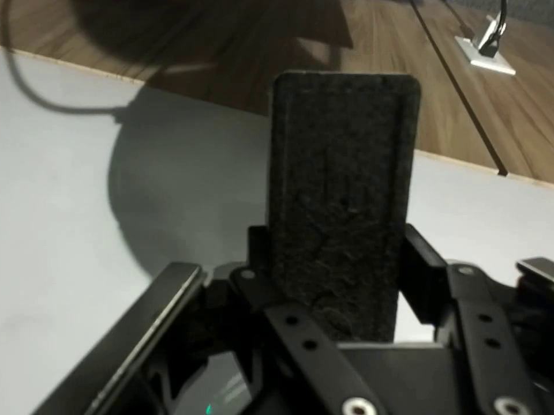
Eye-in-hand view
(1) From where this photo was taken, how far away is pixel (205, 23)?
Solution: roughly 65.8 cm
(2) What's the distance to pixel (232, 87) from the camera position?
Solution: roughly 50.8 cm
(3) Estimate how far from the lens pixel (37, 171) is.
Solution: roughly 32.3 cm
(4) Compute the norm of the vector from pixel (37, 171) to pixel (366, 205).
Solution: roughly 28.0 cm
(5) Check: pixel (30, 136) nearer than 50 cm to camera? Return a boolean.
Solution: true
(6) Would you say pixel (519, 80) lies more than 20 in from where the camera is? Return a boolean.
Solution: true
